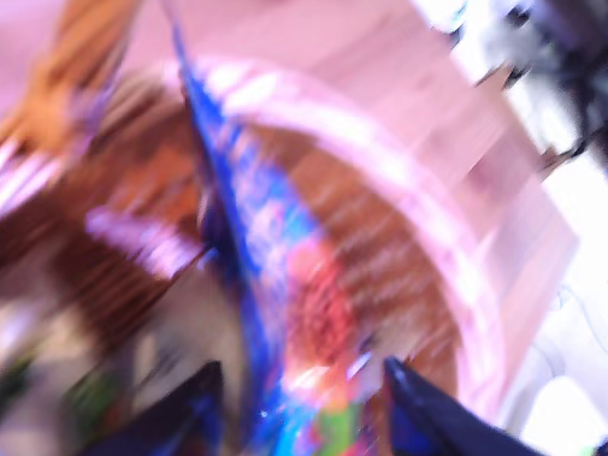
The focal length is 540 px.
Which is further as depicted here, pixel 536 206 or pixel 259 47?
pixel 536 206

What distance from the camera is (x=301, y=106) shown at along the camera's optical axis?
19.6cm

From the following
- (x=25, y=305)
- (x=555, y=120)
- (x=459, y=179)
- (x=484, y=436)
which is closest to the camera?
(x=484, y=436)

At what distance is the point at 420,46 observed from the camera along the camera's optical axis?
503 mm

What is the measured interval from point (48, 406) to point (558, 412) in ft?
1.233

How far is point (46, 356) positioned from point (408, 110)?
342 mm

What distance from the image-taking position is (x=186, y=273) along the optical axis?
0.264 meters

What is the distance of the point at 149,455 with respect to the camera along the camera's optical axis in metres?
0.085

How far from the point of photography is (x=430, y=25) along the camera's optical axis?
526mm

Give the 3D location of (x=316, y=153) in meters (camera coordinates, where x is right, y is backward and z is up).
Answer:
(0.004, -0.204, 0.028)

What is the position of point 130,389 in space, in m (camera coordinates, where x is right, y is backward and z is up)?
(-0.075, -0.232, -0.070)

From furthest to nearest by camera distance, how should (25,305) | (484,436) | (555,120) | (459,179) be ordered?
1. (555,120)
2. (459,179)
3. (25,305)
4. (484,436)

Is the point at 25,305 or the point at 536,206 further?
the point at 536,206

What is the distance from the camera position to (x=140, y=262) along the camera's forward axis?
25.4 centimetres

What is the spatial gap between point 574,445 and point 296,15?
0.388 m

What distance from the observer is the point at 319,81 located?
0.403m

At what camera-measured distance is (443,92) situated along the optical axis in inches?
19.70

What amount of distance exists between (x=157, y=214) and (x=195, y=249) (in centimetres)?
2.6

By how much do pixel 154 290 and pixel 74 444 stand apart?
7.4cm

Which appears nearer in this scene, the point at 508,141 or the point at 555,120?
the point at 508,141

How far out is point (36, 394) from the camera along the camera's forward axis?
212 millimetres

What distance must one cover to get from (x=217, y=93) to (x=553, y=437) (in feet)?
1.231

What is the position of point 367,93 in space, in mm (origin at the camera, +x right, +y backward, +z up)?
(49, -433, 105)
